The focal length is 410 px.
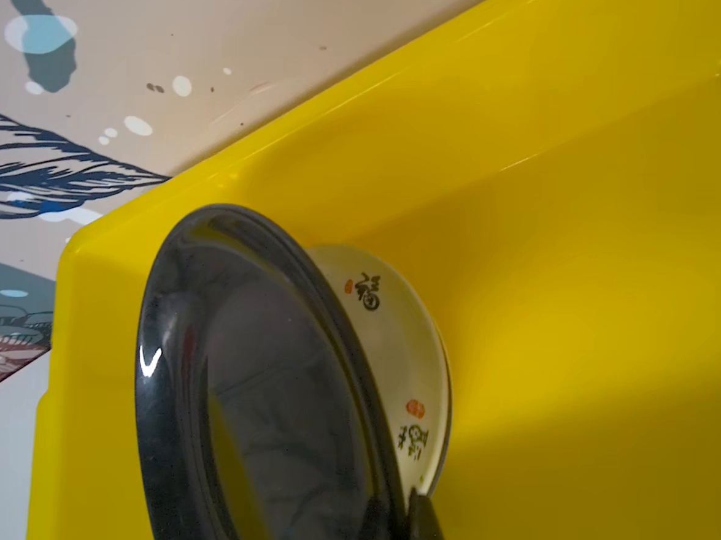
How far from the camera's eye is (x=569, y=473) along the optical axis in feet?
0.591

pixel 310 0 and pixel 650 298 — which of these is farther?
pixel 310 0

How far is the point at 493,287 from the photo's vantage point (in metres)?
0.219

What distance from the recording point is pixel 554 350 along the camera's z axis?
0.197 meters

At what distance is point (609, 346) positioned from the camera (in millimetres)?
187

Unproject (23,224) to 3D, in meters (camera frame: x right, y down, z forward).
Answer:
(-0.225, -0.028, 0.303)

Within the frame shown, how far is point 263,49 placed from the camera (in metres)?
0.248

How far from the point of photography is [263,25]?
0.237 m

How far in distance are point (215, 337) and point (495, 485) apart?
0.144 metres

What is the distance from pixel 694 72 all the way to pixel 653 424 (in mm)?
159

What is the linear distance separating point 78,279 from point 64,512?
0.103 m

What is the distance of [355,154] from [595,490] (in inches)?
7.14

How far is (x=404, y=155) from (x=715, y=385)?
171 millimetres

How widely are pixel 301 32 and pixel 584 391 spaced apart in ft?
0.775

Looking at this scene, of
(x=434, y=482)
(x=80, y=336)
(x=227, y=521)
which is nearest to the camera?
(x=227, y=521)

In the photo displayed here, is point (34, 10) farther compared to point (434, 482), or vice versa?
point (34, 10)

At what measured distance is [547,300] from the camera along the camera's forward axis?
8.08 inches

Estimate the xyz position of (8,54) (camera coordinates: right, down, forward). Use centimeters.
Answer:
(-16.9, -9.7, 22.1)

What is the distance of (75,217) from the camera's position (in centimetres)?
31.1

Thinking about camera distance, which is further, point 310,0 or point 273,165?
point 310,0

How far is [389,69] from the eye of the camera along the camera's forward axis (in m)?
0.169

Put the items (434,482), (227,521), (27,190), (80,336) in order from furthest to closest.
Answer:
1. (27,190)
2. (80,336)
3. (434,482)
4. (227,521)

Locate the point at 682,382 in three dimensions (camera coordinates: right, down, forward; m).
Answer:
(0.144, 0.047, 0.170)
